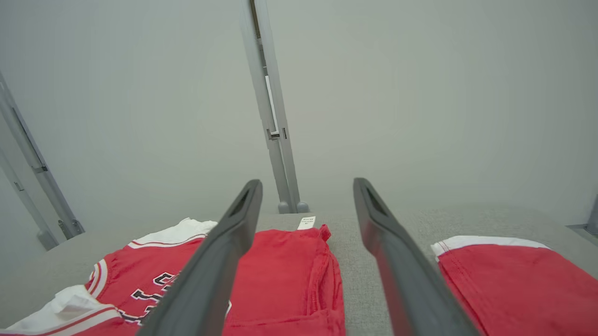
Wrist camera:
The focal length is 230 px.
(1) What depth does the camera see the jersey at pixel (x=281, y=270) at? In inches, please.
Solution: 12.9 inches
(2) What distance is the surface at (x=506, y=260) from the camera at? In inches, please.
Solution: 9.7 inches
(3) Along the viewing direction, how far away is the surface at (x=268, y=52)? In inches, please.
Solution: 25.9 inches
(4) How far apart are the jersey at pixel (x=281, y=270) and the surface at (x=482, y=288) in real space, point to point? In inches, please.
Solution: 9.3 inches
(5) please estimate depth for the surface at (x=509, y=154)
In inches, please.
Solution: 25.1 inches
(6) For this image, determine the depth of the surface at (x=530, y=62). In inches, please.
Solution: 21.8 inches
(7) How much distance separates the camera from the surface at (x=482, y=288)? In inches, please.
Solution: 9.0 inches
